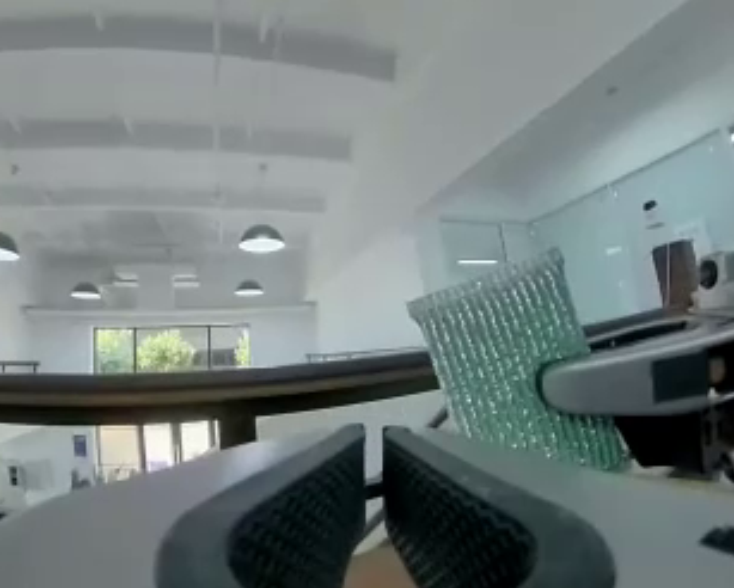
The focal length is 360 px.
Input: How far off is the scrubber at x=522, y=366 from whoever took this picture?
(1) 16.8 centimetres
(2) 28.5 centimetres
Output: 1
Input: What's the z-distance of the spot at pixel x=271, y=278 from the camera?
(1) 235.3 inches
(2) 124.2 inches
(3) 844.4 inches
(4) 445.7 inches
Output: 1
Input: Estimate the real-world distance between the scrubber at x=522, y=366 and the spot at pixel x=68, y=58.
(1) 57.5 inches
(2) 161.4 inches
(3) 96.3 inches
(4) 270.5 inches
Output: 2
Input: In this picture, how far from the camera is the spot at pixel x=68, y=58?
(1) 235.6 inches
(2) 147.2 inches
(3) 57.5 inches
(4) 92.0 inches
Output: 4
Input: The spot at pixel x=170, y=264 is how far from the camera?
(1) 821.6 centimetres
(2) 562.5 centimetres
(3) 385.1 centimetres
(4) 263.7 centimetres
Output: 2
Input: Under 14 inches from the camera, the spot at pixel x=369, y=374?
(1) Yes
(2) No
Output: 2
